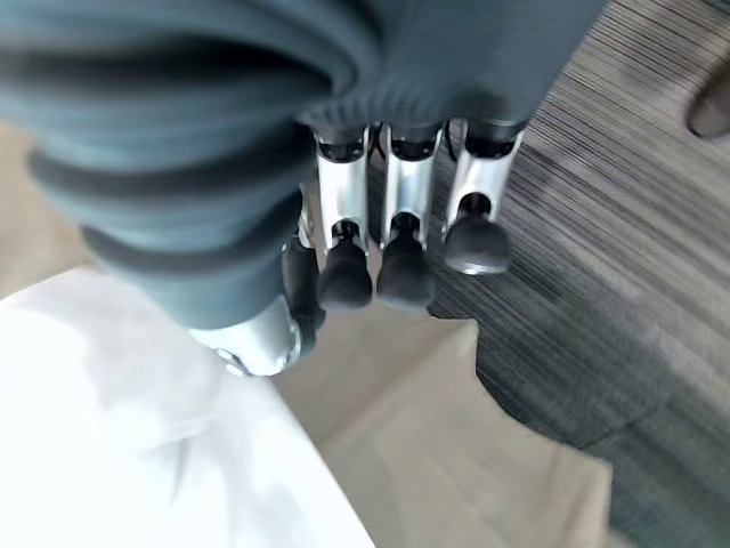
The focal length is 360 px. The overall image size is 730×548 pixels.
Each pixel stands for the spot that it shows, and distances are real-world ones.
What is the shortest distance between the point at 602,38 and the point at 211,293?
0.68m

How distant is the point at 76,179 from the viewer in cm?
5.5

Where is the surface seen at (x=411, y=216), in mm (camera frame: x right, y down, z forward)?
(24, -28, 133)

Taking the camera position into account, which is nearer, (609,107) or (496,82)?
(496,82)

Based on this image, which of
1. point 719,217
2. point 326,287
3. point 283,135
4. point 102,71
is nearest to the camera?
point 102,71

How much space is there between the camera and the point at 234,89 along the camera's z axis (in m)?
0.05

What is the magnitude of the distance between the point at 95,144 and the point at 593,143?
667 mm

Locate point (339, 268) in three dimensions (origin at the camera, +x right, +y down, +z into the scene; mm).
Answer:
(-3, -8, 128)

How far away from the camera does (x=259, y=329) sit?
9.1 cm

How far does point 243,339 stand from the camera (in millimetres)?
91

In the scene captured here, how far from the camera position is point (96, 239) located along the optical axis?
64mm

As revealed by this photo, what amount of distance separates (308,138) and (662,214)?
643mm

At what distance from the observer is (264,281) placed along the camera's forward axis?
80mm

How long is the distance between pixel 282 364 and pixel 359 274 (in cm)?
4.3

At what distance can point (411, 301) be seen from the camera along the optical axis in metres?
0.12

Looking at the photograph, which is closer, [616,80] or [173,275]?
[173,275]

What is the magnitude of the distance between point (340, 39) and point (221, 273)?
0.145ft

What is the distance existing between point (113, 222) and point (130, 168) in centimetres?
1.1

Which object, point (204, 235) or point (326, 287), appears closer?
point (204, 235)

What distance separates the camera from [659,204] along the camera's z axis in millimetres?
513

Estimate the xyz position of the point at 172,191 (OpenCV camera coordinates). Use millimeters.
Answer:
(-27, -16, 56)

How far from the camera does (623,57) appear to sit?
500mm

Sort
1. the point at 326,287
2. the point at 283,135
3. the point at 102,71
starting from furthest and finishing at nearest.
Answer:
the point at 326,287 > the point at 283,135 > the point at 102,71
